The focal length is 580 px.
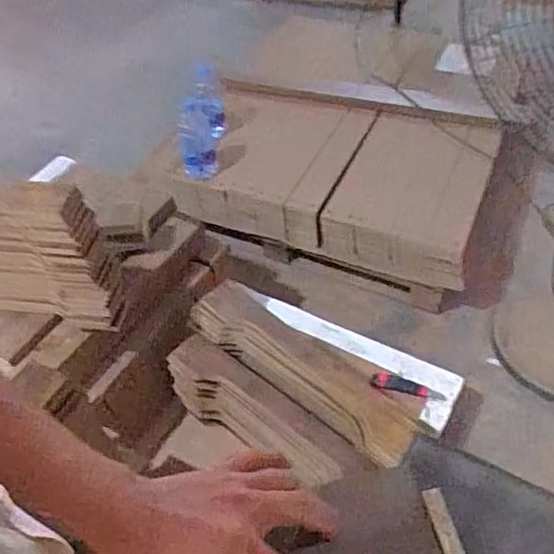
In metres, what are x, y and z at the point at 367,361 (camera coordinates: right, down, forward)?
(0.232, 0.217, 1.501)

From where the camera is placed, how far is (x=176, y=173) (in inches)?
71.22

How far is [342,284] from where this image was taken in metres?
1.81

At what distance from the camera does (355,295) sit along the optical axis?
1804 mm

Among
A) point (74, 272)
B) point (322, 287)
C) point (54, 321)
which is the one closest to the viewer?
point (74, 272)

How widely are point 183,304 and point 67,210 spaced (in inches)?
14.94

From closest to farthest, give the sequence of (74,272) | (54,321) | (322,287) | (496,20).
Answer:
1. (74,272)
2. (54,321)
3. (496,20)
4. (322,287)

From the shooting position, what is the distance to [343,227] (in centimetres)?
167.1

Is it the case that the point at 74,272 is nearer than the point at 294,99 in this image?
Yes

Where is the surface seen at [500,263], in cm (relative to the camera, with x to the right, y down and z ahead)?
(64.1, -3.8, 167.7)

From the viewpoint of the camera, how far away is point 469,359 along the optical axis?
160.3 cm

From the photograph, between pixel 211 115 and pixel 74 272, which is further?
pixel 211 115

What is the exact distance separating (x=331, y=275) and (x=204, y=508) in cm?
146.1

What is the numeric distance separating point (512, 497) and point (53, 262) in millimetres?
868

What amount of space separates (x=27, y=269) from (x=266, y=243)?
0.86 metres

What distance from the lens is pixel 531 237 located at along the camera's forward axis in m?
1.62

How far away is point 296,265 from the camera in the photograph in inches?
72.39

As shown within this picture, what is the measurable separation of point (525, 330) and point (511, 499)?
124.9cm

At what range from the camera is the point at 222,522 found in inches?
14.46

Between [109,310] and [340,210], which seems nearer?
[109,310]

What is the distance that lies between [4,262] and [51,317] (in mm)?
160

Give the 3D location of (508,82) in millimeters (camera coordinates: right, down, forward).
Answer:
(701, -589, 1768)

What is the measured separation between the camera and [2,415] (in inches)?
14.89
